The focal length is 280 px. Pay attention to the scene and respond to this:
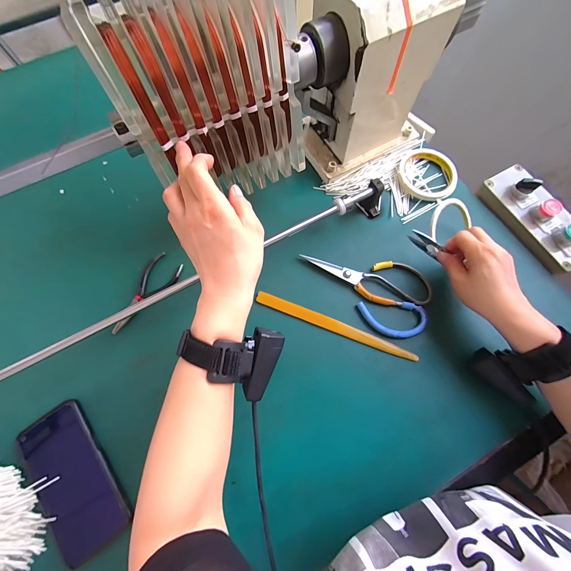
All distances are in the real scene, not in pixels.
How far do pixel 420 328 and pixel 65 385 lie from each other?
468mm

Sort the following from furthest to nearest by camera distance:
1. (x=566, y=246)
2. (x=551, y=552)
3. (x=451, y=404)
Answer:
(x=566, y=246), (x=451, y=404), (x=551, y=552)

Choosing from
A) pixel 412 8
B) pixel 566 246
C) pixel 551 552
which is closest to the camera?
pixel 551 552

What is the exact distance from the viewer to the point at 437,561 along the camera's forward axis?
21.5 cm

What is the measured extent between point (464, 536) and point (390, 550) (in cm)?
5.8

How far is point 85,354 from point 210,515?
25.6 centimetres

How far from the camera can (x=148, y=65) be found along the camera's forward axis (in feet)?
0.73

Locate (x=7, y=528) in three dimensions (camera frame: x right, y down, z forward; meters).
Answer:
(-0.307, 0.268, 0.303)

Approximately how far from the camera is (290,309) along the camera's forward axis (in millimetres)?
386

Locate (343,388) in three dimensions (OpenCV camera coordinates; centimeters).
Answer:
(7.8, 13.9, 37.2)

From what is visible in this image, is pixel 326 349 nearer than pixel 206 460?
No

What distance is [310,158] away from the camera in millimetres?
453

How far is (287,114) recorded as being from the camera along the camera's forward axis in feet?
0.98

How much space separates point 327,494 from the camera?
13.42 inches

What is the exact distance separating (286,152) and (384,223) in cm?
19.1

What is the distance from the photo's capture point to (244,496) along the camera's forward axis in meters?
0.32

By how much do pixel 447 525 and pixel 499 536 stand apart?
35 mm

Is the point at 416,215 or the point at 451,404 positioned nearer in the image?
the point at 451,404

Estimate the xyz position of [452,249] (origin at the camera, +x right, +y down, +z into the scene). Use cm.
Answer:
(21.5, -4.7, 35.5)

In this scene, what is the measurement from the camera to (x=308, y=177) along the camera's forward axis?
17.94 inches

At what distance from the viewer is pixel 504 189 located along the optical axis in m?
0.42

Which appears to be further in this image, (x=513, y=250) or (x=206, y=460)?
(x=513, y=250)

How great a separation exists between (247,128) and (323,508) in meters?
0.45
